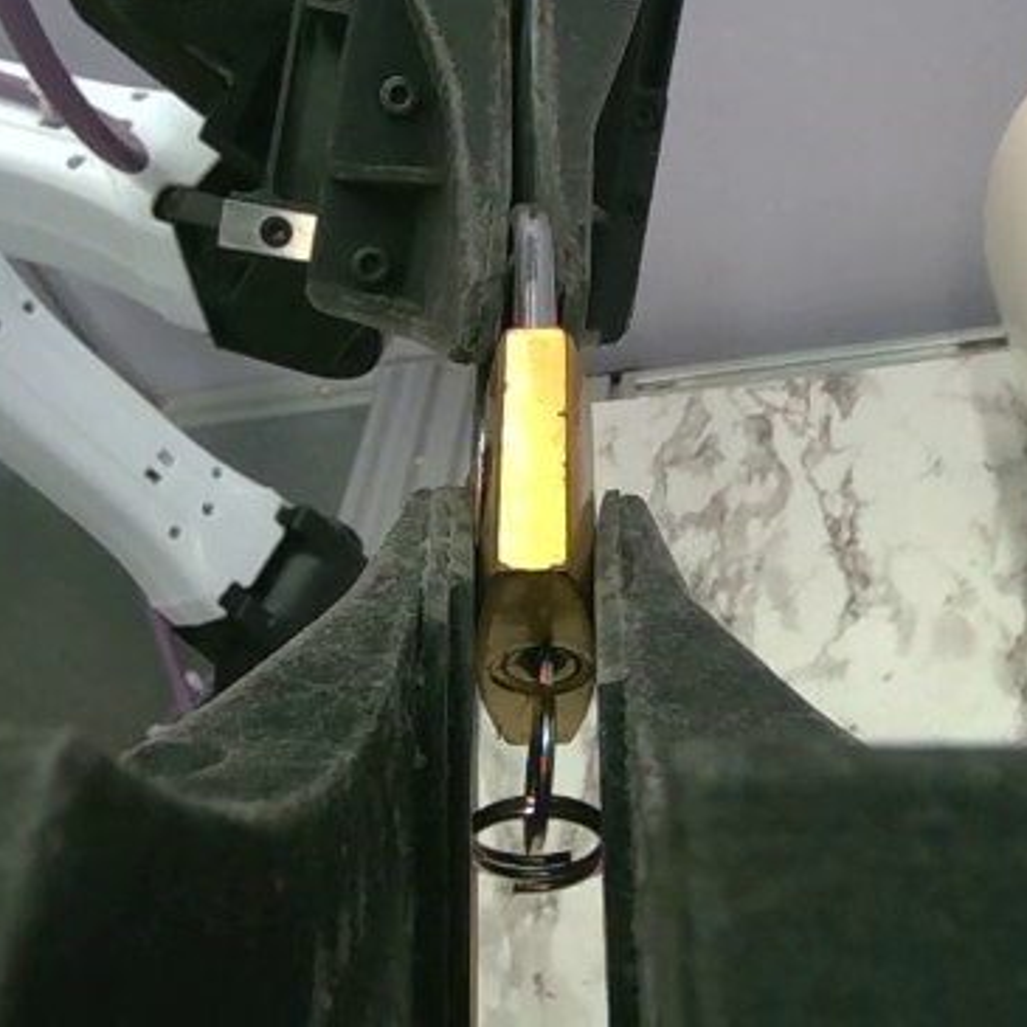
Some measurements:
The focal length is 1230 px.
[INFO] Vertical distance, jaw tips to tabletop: 432 millimetres
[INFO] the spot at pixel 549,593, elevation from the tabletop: 449 millimetres
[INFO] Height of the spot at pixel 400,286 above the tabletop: 419 millimetres
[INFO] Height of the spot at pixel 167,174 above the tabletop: 380 millimetres
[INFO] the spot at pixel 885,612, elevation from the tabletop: 0 millimetres
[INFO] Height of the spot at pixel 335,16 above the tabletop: 455 millimetres
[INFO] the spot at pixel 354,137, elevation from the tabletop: 441 millimetres
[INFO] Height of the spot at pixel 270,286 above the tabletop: 354 millimetres
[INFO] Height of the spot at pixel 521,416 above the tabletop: 454 millimetres
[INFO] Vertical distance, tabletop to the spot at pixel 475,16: 463 millimetres
